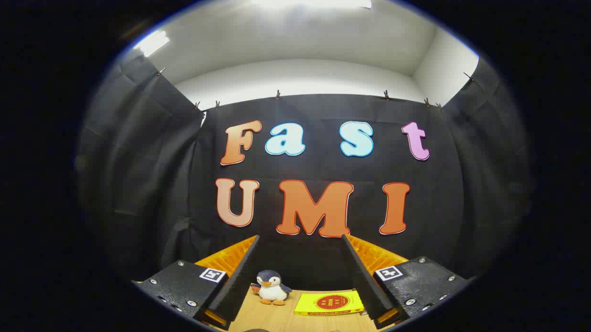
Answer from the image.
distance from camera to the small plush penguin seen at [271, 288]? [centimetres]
46.7 centimetres

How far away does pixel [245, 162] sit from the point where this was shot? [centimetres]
93.4 centimetres

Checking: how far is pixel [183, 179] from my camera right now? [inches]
37.6 inches

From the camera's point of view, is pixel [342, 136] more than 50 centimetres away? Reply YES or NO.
YES

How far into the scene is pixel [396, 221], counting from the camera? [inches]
25.0 inches

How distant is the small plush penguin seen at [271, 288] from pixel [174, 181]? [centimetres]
99.4 centimetres

